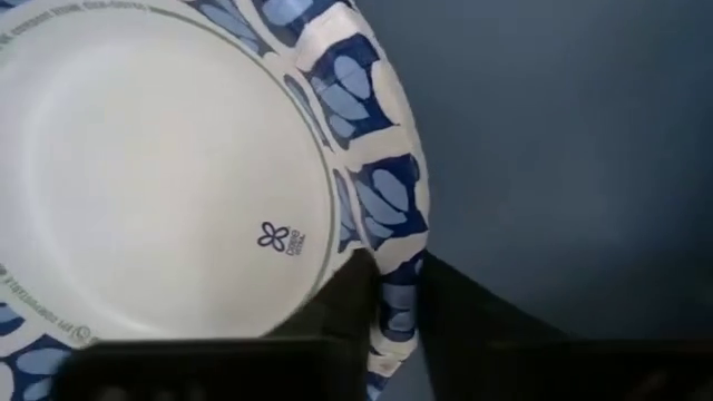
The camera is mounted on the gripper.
Q1. Depth ordering question: the patterned bowl at (167,167) in front of the surface at (442,364) relative to the camera?
A: No B: Yes
A1. A

Q2. Find the depth of the surface at (30,222).
A: 5.1 in B: 7.2 in C: 3.6 in D: 10.1 in
A2. A

Q3. The surface at (164,355) is how far from the camera?
A: 2.7 in B: 1.4 in
A3. B

Q4. What's the spatial distance between the surface at (32,100) and the patterned bowl at (167,167)?
A: 1.1 in B: 1.8 in
A4. B

Q5. Need to know the nearer one: the surface at (321,107) or the surface at (32,100).
A: the surface at (321,107) B: the surface at (32,100)
A5. A

